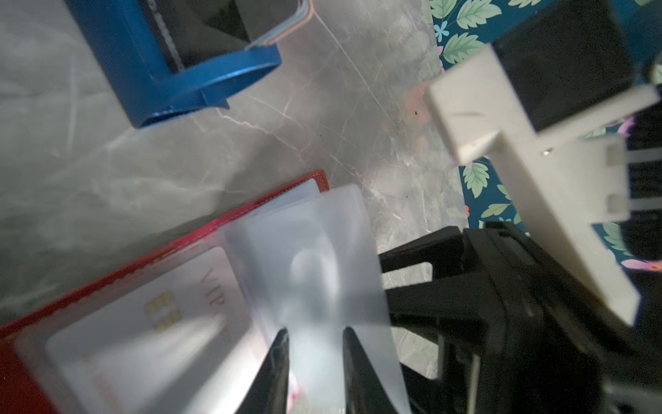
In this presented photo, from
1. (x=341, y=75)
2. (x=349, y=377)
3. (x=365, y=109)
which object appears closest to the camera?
(x=349, y=377)

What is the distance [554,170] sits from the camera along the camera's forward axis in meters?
0.078

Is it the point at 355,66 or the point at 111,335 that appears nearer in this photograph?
the point at 111,335

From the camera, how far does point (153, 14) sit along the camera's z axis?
7.5cm

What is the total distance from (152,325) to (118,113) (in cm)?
7.5

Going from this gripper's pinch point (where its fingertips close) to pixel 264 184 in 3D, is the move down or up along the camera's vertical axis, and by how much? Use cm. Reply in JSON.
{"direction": "up", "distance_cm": 6.2}

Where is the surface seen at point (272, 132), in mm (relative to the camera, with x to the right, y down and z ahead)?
(-29, -41, 136)

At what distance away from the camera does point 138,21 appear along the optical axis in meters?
0.074

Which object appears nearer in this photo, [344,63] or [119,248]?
[119,248]

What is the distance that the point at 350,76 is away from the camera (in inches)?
8.12

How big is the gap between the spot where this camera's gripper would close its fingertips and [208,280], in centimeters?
5.5

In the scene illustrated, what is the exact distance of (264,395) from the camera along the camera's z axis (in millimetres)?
61

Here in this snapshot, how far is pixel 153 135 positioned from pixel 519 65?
0.424ft

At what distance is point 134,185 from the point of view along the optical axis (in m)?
0.087

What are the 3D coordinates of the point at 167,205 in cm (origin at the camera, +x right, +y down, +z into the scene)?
(-6.3, -0.1, 9.4)

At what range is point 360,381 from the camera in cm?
6.5

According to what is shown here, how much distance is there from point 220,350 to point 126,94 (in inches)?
4.06

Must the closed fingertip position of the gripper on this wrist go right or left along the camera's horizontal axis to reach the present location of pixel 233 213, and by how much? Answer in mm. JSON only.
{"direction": "left", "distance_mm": 44}

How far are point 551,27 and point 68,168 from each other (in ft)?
0.494

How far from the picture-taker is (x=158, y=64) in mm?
77

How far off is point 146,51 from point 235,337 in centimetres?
11.2

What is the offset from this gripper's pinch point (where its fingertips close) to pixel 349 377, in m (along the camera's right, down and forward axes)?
(0.009, 0.001, -0.021)

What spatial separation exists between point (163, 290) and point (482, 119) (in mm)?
130

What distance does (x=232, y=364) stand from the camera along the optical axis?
10.7cm

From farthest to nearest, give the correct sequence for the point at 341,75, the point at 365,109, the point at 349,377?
the point at 365,109
the point at 341,75
the point at 349,377

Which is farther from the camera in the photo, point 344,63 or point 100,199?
point 344,63

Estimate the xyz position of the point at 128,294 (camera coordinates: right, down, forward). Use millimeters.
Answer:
(-70, 29, 84)
